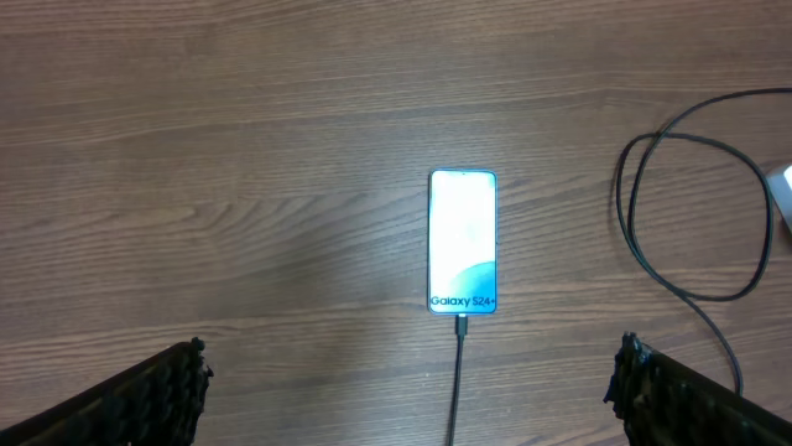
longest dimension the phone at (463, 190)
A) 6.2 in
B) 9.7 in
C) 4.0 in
A
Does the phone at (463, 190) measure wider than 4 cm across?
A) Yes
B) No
A
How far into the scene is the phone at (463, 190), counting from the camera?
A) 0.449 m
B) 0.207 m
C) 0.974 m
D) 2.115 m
A
